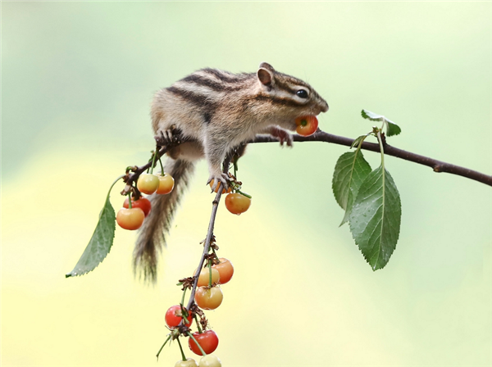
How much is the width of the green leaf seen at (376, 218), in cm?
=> Somewhere near 2.5 cm.
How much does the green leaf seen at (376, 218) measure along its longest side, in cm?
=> Somewhere around 5.0 cm.
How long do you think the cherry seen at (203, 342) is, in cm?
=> around 1.4 cm
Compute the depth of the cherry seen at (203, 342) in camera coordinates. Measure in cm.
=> 31.5 cm, roughly.
